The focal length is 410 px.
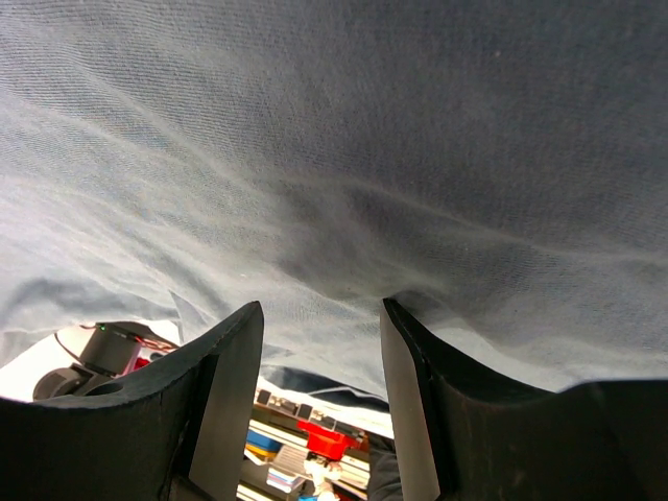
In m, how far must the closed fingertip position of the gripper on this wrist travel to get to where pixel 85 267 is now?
0.17

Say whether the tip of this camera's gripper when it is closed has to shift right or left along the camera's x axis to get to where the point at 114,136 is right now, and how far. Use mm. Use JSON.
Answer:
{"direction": "left", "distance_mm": 48}

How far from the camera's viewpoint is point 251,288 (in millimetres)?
174

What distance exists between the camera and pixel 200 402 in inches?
3.14

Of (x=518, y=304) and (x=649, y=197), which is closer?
(x=649, y=197)

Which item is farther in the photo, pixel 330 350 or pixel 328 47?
pixel 330 350

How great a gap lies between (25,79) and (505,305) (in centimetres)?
11.8

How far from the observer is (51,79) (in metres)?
0.08

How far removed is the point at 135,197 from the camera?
0.13 m

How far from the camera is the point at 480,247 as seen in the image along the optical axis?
0.277ft

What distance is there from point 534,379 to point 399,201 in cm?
10.6

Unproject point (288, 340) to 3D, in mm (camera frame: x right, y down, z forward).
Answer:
(-26, 48, 228)

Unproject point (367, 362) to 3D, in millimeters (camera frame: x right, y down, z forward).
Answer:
(16, 56, 212)

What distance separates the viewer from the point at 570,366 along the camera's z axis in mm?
125

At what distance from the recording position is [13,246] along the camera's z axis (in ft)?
0.82

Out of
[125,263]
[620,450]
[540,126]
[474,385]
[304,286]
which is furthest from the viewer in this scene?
[125,263]

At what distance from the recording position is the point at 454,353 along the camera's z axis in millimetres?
94

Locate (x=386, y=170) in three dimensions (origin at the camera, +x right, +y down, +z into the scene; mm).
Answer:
(9, -14, 70)

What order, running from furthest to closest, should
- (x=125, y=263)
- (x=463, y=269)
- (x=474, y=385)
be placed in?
1. (x=125, y=263)
2. (x=463, y=269)
3. (x=474, y=385)

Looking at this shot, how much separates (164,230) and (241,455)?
82 mm

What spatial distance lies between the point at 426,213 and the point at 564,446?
0.162 ft

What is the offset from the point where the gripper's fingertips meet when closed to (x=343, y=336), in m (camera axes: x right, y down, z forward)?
(0.009, 0.018, 0.037)

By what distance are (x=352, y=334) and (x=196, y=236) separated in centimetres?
7.8

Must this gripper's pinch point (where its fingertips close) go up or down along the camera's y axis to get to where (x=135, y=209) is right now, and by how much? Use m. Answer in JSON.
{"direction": "up", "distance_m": 0.034}

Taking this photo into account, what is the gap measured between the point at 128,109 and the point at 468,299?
8.9 centimetres

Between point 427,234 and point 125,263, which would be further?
point 125,263

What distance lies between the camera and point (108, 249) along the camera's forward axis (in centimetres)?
19.9
